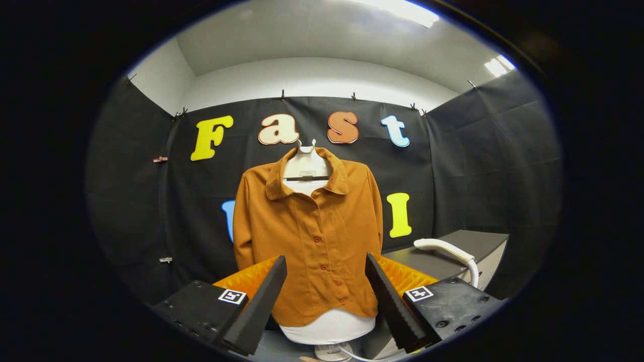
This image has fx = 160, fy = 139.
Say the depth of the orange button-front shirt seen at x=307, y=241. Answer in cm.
42.1 centimeters.
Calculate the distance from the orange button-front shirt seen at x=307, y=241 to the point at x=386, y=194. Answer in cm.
71.8 centimeters.
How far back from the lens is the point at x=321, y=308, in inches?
14.1 inches.
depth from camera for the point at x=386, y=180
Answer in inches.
39.2 inches.
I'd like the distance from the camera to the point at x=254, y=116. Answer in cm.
85.5 centimeters.
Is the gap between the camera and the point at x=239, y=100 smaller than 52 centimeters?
Nope.
